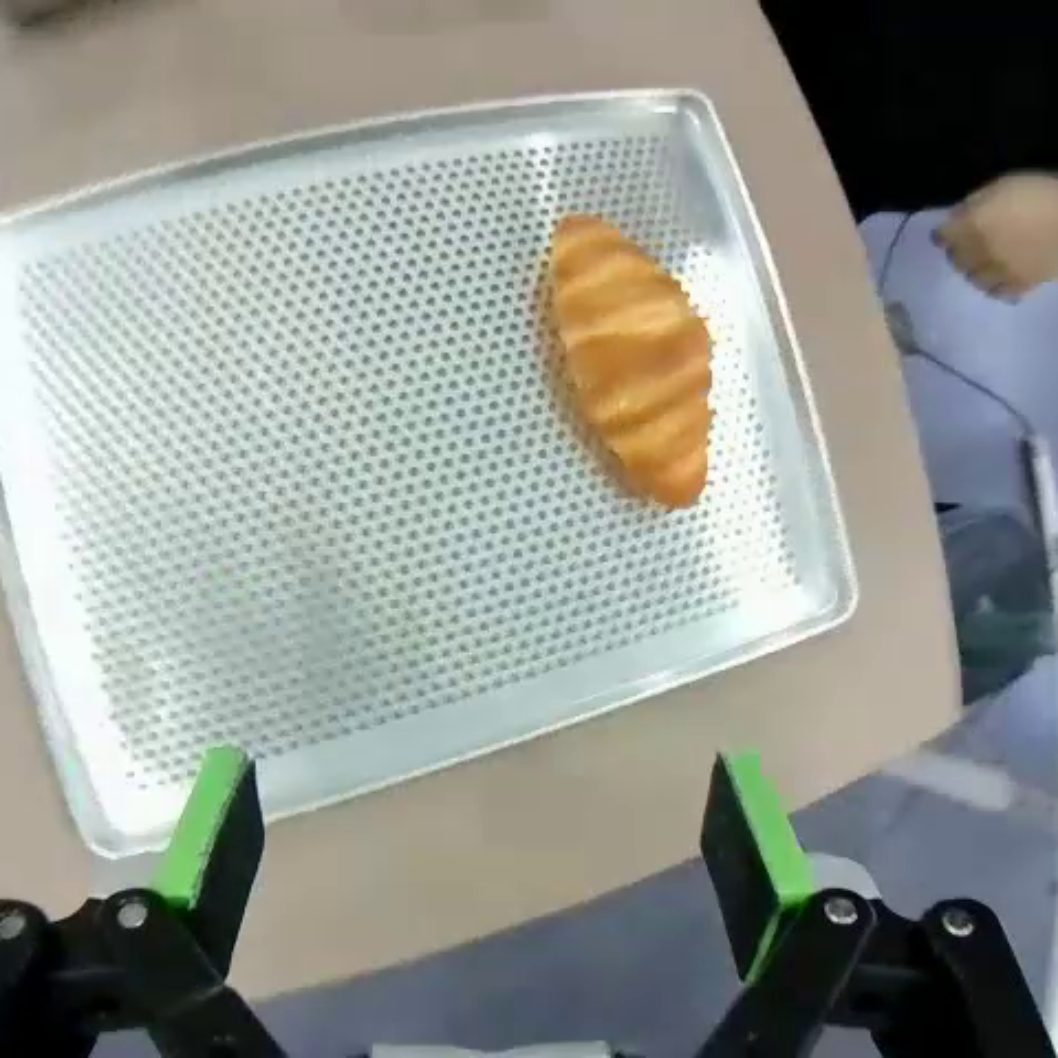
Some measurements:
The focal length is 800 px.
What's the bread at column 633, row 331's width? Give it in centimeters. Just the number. 6.5
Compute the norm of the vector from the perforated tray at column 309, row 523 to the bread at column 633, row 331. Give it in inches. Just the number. 6.5
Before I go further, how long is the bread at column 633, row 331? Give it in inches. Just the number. 5.4
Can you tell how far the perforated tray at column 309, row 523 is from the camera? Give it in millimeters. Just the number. 350
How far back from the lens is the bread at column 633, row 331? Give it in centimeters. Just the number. 33.3
